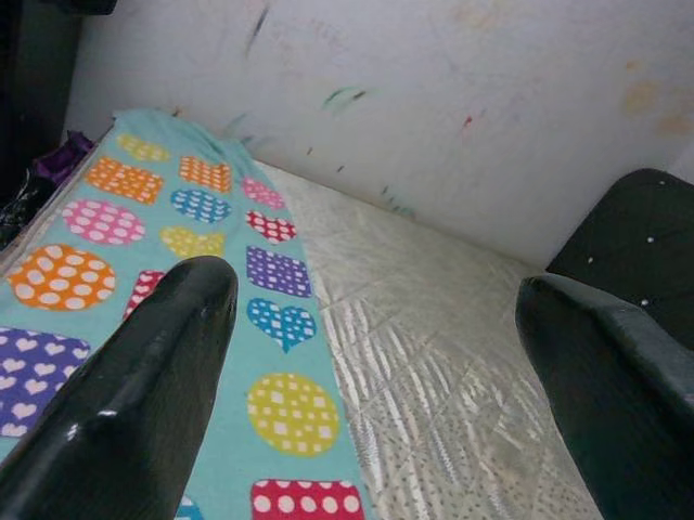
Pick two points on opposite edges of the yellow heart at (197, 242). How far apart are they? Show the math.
Real span ≈ 11.1 cm
Edges: (165, 242), (223, 242)
Span in the image = 223 - 165 = 58 px
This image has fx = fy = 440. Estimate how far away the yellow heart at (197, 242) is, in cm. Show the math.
Depth = focal length × real span / span in the image = 440 × 11.1 / 58 = 84.2 cm
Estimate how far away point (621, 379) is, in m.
0.067
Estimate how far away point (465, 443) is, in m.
0.701
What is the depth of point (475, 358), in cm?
94.8
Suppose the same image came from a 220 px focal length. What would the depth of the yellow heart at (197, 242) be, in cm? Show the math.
Depth = focal length × real span / span in the image = 220 × 11.1 / 58 = 42.1 cm
